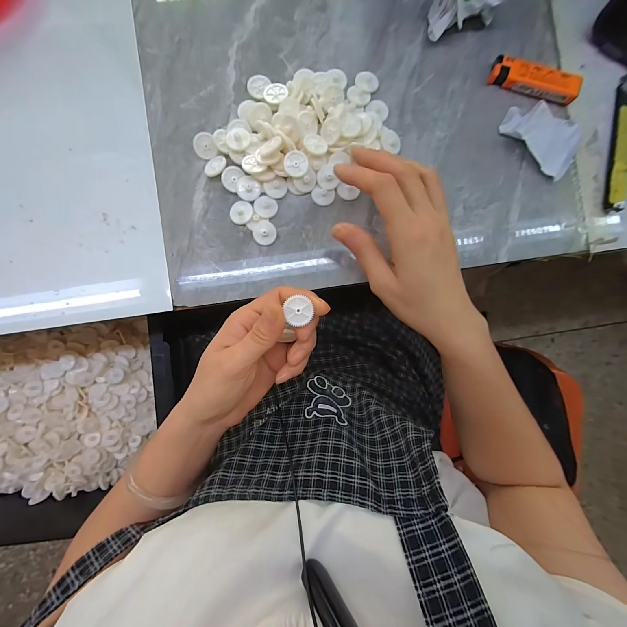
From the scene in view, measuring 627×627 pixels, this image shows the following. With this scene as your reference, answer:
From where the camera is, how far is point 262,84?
26.8 centimetres

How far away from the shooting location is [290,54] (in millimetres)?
281

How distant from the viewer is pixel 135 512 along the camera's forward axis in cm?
24.9

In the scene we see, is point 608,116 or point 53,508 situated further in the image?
point 53,508

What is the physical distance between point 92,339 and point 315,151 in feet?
1.287

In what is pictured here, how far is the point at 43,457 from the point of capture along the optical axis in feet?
1.329

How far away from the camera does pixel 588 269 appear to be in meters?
1.084

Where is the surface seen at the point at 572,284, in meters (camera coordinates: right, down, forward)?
(0.936, -0.105, 1.067)

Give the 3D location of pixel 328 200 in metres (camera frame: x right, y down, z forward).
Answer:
(0.014, -0.106, 0.275)

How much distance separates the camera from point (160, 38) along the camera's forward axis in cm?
27.4

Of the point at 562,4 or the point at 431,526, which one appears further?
the point at 562,4

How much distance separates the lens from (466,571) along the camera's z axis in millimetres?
157

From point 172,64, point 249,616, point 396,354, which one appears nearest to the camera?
point 249,616

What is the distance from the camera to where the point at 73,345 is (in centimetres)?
40.6

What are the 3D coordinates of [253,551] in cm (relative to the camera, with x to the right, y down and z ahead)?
(-3.6, 14.2, 17.6)

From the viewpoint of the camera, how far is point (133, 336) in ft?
1.388

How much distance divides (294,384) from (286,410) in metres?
0.044

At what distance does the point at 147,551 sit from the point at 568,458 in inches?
23.79

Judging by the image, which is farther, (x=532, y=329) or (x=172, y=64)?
(x=532, y=329)

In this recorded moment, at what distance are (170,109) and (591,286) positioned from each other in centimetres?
142.5

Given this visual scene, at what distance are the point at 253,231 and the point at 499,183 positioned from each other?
0.788 feet

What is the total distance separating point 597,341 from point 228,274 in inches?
55.15

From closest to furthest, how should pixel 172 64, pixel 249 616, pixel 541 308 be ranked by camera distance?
pixel 249 616 → pixel 172 64 → pixel 541 308
